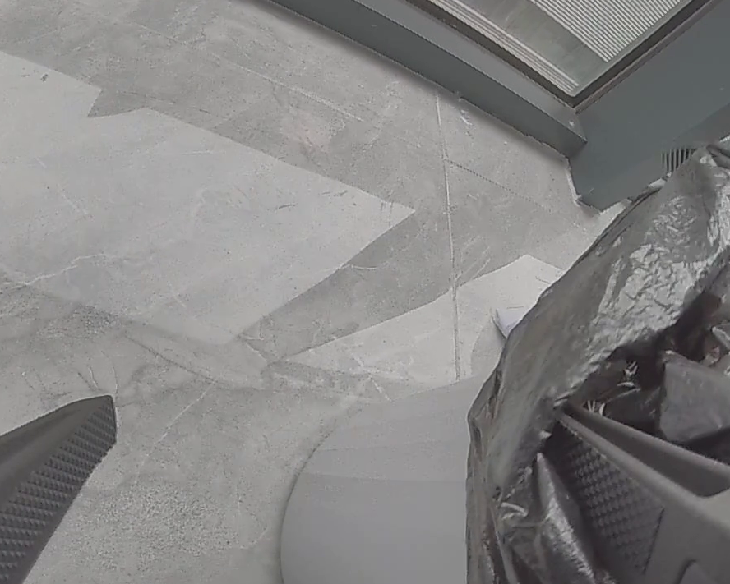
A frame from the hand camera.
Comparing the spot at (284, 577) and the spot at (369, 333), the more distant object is the spot at (369, 333).
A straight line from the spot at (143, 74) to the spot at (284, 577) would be 14.2 inches long.
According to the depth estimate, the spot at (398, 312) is 13.5 inches from the camera.
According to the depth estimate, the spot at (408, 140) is 16.5 inches from the camera.
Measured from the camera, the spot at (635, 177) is 20.8 inches away.
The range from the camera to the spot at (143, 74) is 10.8 inches.
